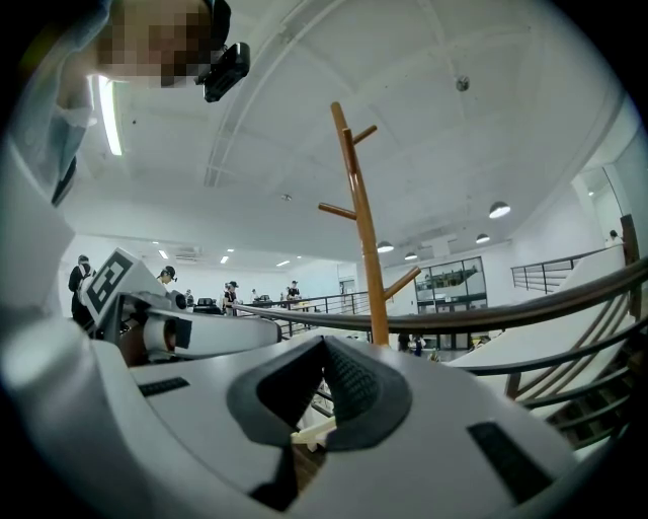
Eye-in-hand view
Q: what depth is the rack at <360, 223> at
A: From the viewpoint of this photo, the rack at <360, 223> is 1.0 ft away.
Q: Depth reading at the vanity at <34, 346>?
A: I'd need a view that shows the vanity, and this one doesn't.
